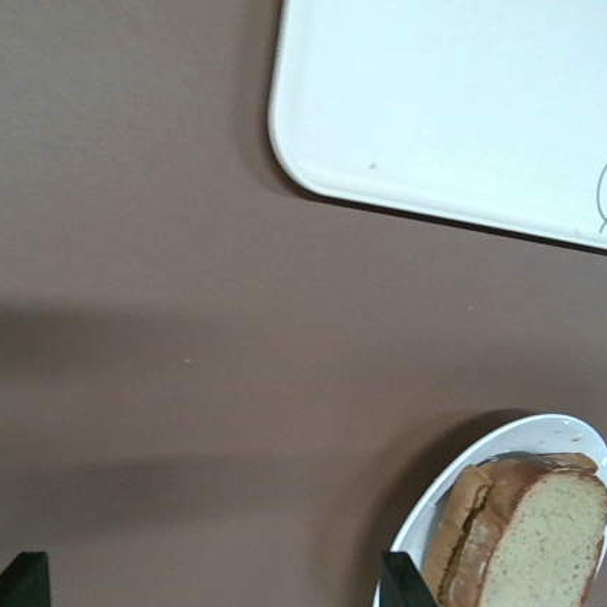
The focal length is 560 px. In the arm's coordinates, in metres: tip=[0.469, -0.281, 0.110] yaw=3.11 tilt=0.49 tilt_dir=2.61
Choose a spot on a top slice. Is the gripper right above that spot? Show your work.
Top slice: pixel (542, 554)
Spot straight below the gripper: (126, 420)
Gap right in the picture ≈ 0.227 m
Gap up in the picture ≈ -0.112 m
Picture right, in the arm's axes = (cos(yaw), sin(yaw)) = (cos(3.11), sin(3.11)) = (-1.000, 0.032)
Picture up, in the arm's axes = (-sin(yaw), cos(yaw)) = (-0.032, -1.000)
Move = gap right × picture right + gap up × picture up = 0.227 × (-1.000, 0.032) + (-0.112) × (-0.032, -1.000) = (-0.223, 0.119) m
New position = tip + move = (0.469, -0.281) + (-0.223, 0.119) = (0.246, -0.162) m
Length of the move = √((-0.223)² + 0.119²) = 0.253 m
Lined up (within 0.02 m)? 0.253 ≥ 0.02, so no
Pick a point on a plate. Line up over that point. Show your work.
Plate: pixel (548, 427)
Spot straight below the gripper: (126, 420)
Gap right in the picture ≈ 0.257 m
Gap up in the picture ≈ -0.048 m
Picture right, in the arm's axes = (cos(yaw), sin(yaw)) = (cos(3.11), sin(3.11)) = (-1.000, 0.032)
Picture up, in the arm's axes = (-sin(yaw), cos(yaw)) = (-0.032, -1.000)
Move = gap right × picture right + gap up × picture up = 0.257 × (-1.000, 0.032) + (-0.048) × (-0.032, -1.000) = (-0.255, 0.056) m
New position = tip + move = (0.469, -0.281) + (-0.255, 0.056) = (0.214, -0.225) m
Length of the move = √((-0.255)² + 0.056²) = 0.261 m
Lined up to begin with (within 0.02 m)? 0.261 ≥ 0.02, so no
